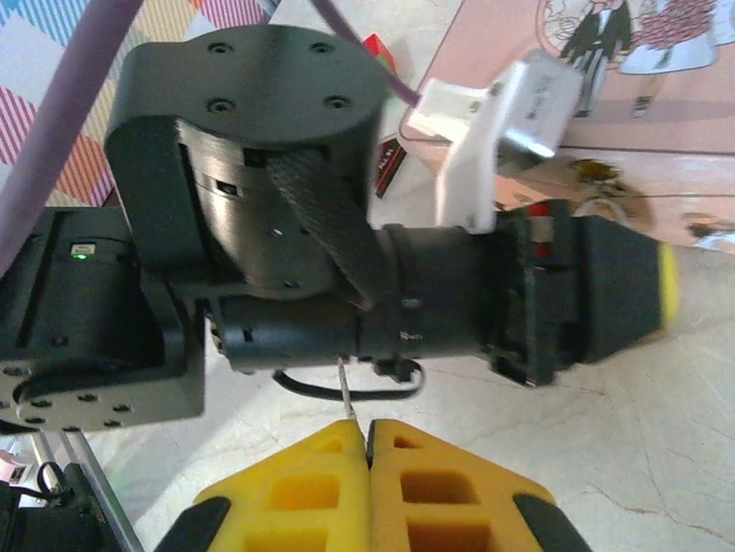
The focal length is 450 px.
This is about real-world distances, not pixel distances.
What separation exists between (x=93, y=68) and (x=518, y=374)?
15.4 cm

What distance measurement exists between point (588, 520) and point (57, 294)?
244mm

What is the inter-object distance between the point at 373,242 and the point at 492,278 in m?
0.07

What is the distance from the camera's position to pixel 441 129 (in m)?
0.21

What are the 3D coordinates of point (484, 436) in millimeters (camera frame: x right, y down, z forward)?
(70, 92, 259)

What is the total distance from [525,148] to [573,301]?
62 millimetres

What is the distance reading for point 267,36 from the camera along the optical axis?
12.5 centimetres

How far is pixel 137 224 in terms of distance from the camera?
0.380 ft

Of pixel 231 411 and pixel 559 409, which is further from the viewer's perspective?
pixel 231 411

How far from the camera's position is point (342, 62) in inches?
4.72

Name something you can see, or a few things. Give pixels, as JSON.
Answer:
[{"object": "key", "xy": [346, 391]}]

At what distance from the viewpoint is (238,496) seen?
2.54 inches

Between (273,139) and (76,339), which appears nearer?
(273,139)

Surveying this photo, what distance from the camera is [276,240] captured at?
11.7cm

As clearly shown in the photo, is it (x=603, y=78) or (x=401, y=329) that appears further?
(x=603, y=78)

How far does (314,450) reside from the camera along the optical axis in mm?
78

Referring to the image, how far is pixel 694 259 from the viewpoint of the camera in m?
0.23

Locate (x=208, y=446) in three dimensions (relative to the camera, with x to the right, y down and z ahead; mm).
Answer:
(-137, 151, 400)
